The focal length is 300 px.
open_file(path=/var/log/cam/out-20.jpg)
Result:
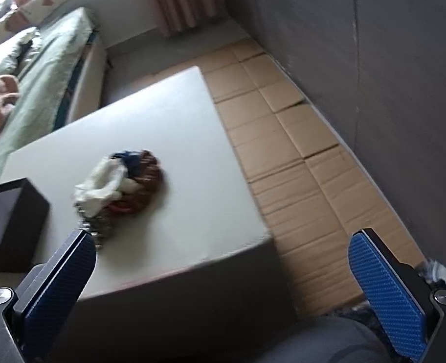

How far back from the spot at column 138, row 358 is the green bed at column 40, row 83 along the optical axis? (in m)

0.264

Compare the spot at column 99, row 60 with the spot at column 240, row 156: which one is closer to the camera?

spot at column 240, row 156

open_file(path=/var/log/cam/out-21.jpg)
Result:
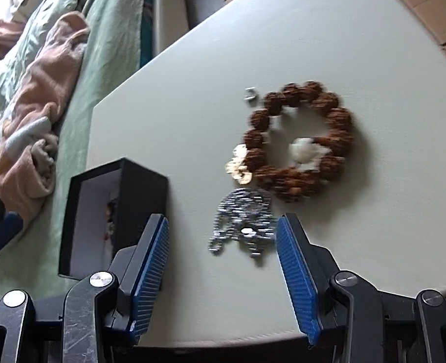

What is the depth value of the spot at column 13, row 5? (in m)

1.531

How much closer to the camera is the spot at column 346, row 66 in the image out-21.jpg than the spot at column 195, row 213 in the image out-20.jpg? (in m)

0.097

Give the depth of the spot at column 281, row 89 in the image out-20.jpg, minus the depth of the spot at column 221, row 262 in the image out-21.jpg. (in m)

0.892

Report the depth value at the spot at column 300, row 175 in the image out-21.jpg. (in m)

0.201

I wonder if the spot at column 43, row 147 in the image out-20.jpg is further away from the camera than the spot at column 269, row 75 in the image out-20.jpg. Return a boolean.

false

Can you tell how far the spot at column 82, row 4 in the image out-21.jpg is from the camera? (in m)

0.793

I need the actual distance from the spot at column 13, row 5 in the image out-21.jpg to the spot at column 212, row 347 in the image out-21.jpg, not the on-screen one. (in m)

2.445

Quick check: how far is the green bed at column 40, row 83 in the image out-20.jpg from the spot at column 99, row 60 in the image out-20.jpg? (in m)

0.772

